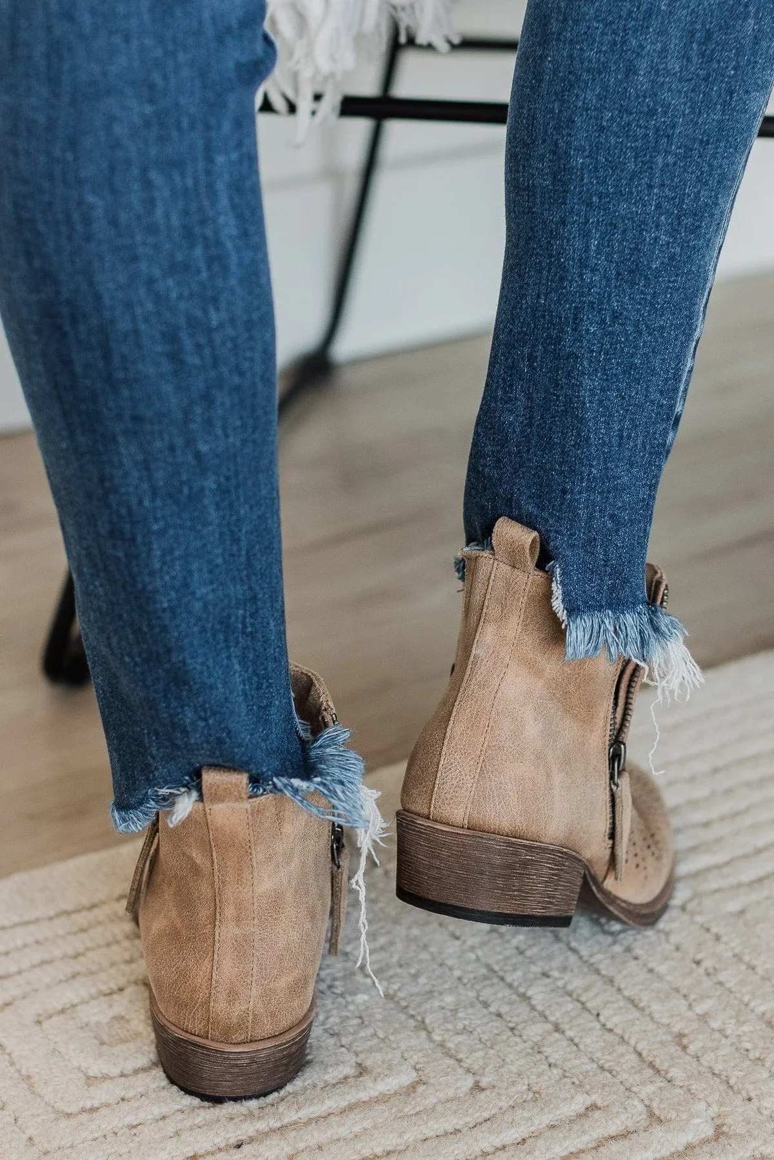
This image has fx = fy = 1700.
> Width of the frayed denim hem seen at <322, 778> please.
10.9 centimetres
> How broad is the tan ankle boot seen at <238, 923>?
8.5 centimetres
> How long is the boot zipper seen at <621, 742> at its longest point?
13.3 centimetres
